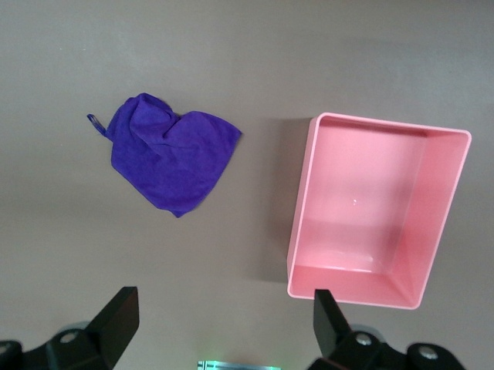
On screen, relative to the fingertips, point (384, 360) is lower.
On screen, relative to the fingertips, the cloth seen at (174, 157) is higher.
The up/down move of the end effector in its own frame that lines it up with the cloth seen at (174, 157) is 7 centimetres up.
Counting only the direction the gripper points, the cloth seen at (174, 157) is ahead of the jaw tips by 41 centimetres.
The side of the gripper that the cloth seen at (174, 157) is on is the left.
